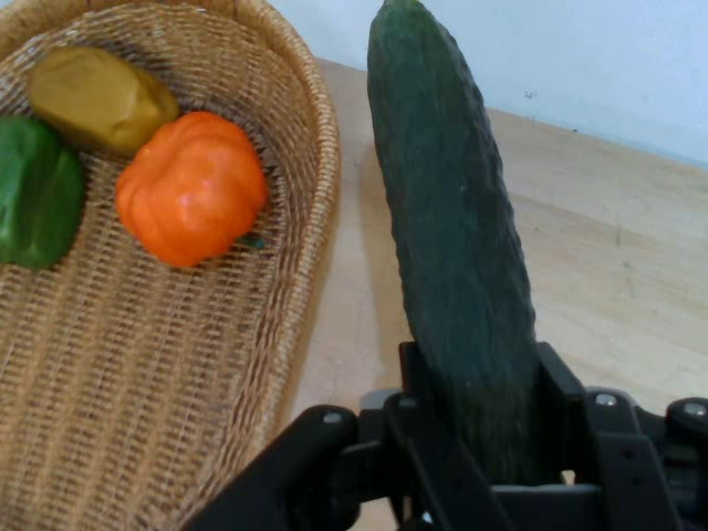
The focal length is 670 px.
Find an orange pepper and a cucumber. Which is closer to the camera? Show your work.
Orange pepper: pixel (193, 190), depth ≈ 32.8 cm
Cucumber: pixel (470, 314), depth ≈ 16.0 cm
Compare the depths: 16.0 < 32.8
Answer: cucumber
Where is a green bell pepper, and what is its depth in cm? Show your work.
Position in the image: (42, 193)
Endpoints: (42, 123), (42, 268)
Size in the image = 268 - 123 = 145 px
Real size ≈ 8.3 cm
Distance = focal length * real size / size in the image = 670 * 8.3 / 145 = 38.4 cm
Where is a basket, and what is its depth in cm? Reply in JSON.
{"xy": [146, 370], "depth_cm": 37.8}
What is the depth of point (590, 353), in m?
0.337
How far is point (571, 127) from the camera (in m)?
0.390
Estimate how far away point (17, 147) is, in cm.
37.0
